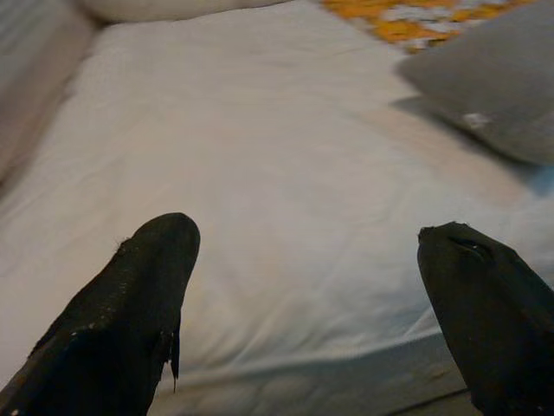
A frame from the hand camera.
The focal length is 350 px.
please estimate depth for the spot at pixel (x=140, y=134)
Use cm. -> 57.6
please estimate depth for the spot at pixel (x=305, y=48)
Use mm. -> 844
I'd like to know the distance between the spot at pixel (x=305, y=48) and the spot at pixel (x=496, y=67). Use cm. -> 50.6
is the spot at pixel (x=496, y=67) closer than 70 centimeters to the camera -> Yes.
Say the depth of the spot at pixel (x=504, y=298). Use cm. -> 6.7
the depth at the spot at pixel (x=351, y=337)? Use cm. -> 34.6
